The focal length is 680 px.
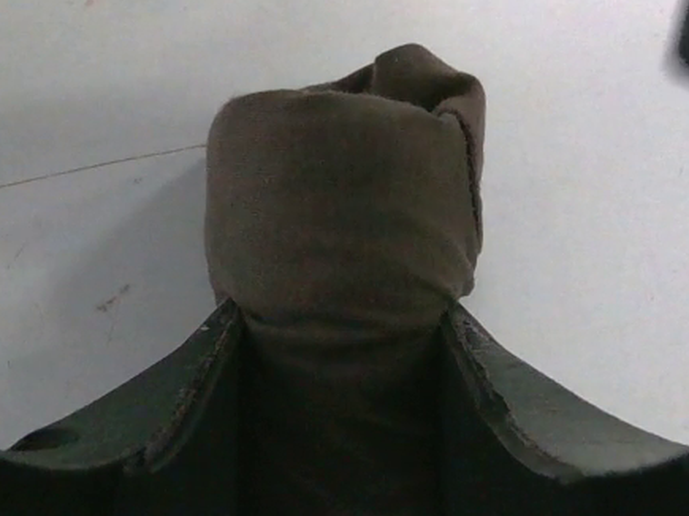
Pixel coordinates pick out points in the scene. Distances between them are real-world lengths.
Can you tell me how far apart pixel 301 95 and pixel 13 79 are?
74mm

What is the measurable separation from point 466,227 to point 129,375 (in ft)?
0.26

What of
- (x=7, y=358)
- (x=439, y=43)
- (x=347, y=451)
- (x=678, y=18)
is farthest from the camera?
(x=678, y=18)

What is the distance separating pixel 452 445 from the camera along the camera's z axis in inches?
4.23

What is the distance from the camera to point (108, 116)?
15.1cm

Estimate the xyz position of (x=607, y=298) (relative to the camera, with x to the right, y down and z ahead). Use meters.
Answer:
(0.071, 0.011, 0.182)

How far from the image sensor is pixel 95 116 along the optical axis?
0.494ft

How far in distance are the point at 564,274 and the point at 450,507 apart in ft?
0.28

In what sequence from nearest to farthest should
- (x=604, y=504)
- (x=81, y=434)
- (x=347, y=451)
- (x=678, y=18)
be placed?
(x=604, y=504)
(x=81, y=434)
(x=347, y=451)
(x=678, y=18)

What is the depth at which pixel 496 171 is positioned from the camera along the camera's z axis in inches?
6.96

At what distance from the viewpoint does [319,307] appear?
0.11 metres

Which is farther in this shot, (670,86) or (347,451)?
(670,86)

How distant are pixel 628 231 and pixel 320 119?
4.42 inches

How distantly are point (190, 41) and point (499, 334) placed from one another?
104mm

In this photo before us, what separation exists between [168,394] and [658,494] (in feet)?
0.22

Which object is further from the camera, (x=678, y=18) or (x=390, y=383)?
(x=678, y=18)

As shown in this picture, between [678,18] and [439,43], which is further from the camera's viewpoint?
[678,18]

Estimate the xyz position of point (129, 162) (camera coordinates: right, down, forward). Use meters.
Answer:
(-0.048, -0.021, 0.151)

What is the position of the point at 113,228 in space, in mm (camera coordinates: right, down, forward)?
(-50, -7, 149)

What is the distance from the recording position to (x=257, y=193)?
0.12m

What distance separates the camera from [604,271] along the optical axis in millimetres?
183

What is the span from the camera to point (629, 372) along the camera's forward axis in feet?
0.60

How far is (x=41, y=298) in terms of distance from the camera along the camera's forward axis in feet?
0.47
